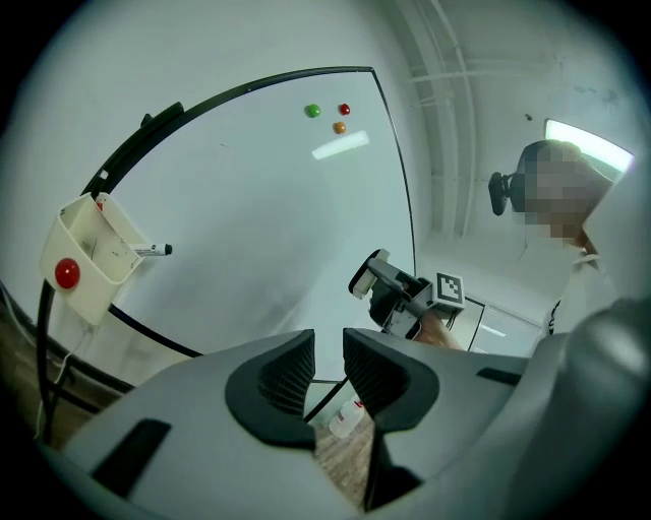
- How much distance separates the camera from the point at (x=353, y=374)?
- 0.096 m
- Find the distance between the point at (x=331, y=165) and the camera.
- 0.333 m
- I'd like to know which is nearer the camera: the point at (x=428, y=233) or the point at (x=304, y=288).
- The point at (x=304, y=288)
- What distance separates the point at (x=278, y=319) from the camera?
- 0.361 m
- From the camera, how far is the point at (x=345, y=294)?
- 0.519 m
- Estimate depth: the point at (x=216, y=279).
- 0.243 m
